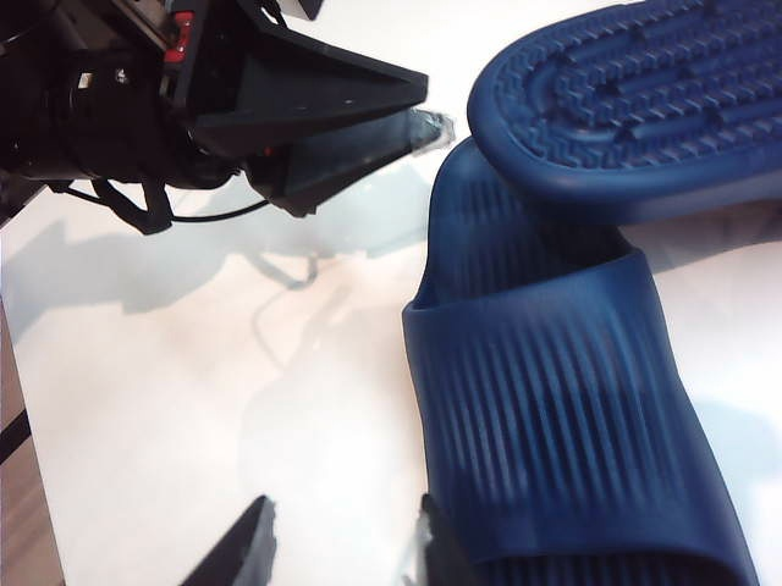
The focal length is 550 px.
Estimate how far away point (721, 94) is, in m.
0.199
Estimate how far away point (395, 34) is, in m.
0.462
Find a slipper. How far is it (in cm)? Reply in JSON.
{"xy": [574, 473], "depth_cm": 18.2}
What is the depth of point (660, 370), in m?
0.180
